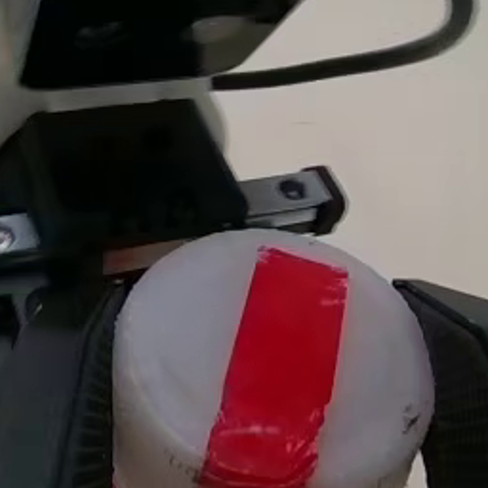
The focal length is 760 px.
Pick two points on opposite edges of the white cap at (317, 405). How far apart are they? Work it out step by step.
Real size ≈ 3.6 cm
Endpoints: (115, 405), (431, 405)
Size in the image = 431 - 115 = 316 px
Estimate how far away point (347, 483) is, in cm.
7.8
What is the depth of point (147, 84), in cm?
14.7
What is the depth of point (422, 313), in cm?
9.3
